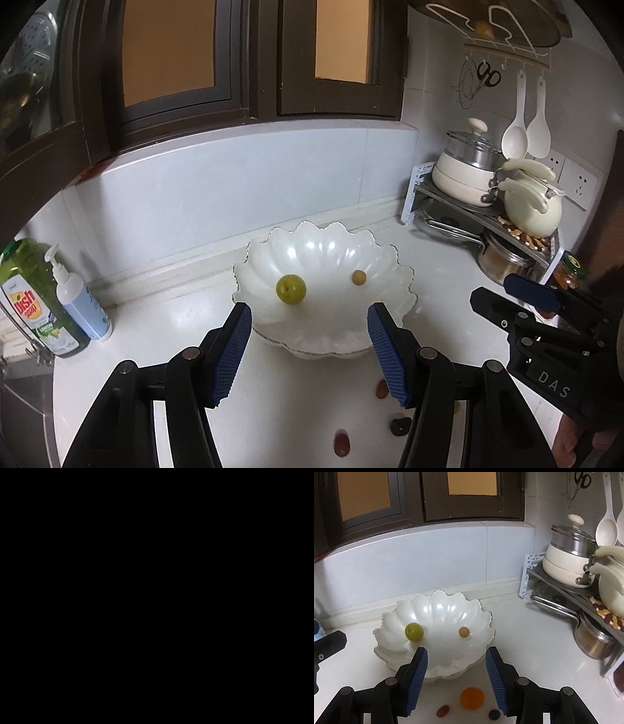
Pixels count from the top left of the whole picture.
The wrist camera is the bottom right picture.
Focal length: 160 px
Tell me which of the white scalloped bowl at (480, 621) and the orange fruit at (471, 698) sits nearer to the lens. Out of the white scalloped bowl at (480, 621) and the orange fruit at (471, 698), closest to the camera is the orange fruit.
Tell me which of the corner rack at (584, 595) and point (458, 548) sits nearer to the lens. Out of the corner rack at (584, 595) and point (458, 548), closest to the camera is the corner rack at (584, 595).
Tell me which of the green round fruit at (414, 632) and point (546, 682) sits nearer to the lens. Out of the green round fruit at (414, 632) and point (546, 682), closest to the camera is point (546, 682).
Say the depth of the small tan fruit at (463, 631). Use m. Relative to the camera, the small tan fruit at (463, 631) sits at a depth of 0.39 m.
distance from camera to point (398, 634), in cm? In camera coordinates, point (398, 634) has a depth of 39 cm.
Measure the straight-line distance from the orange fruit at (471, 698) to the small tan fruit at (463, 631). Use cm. The real-world distance between the orange fruit at (471, 698) and the small tan fruit at (463, 631) is approximately 18 cm.
